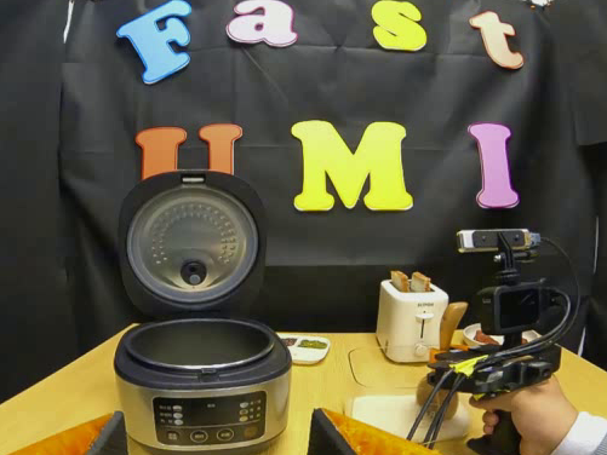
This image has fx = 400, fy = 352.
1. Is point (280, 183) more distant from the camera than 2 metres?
no
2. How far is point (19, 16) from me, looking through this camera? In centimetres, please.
Around 75.9 centimetres.
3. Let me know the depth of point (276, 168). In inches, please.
Maybe 42.1 inches.
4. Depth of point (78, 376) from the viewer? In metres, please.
About 0.577 metres from the camera.
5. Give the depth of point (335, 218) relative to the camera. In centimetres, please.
It's about 107.8 centimetres away.
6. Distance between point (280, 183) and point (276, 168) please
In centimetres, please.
My estimate is 4.8 centimetres.
